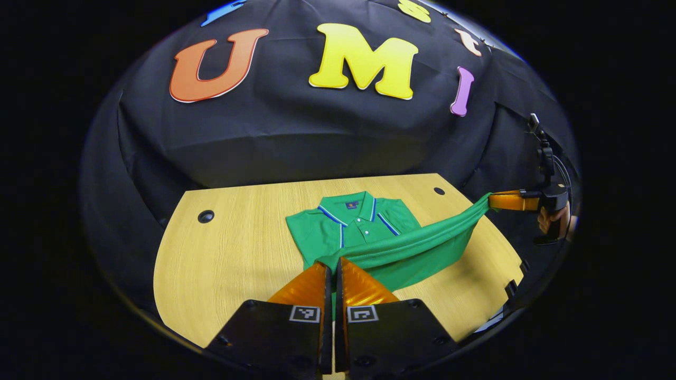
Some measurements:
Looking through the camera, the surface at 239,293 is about 0.215 m away.
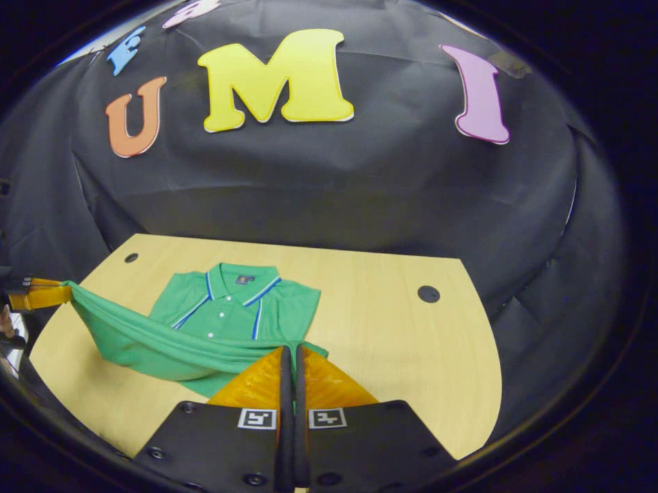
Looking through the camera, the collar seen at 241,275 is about 0.477 m away.
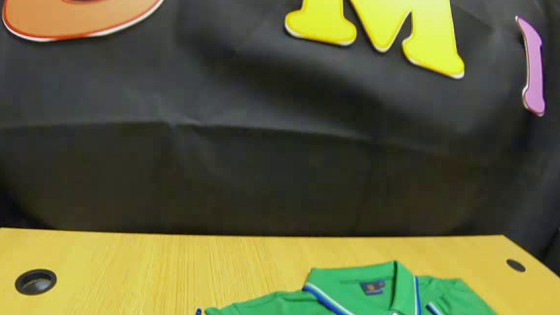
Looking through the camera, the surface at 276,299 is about 0.300 m away.
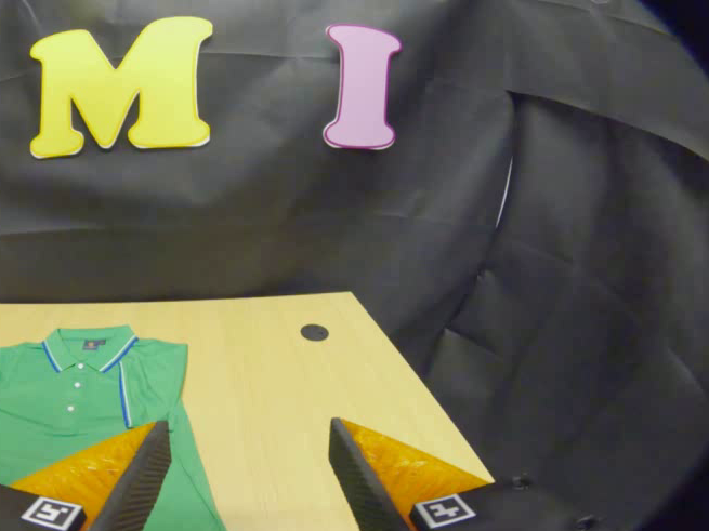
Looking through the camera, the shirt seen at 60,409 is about 0.315 m away.
